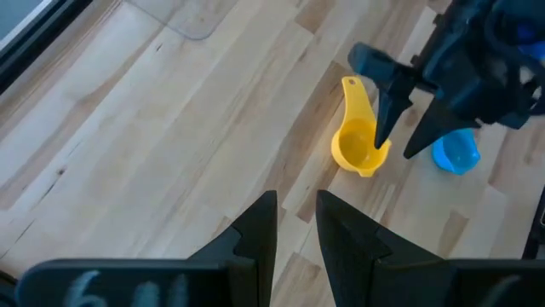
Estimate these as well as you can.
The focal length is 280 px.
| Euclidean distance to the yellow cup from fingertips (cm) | 30.1 |
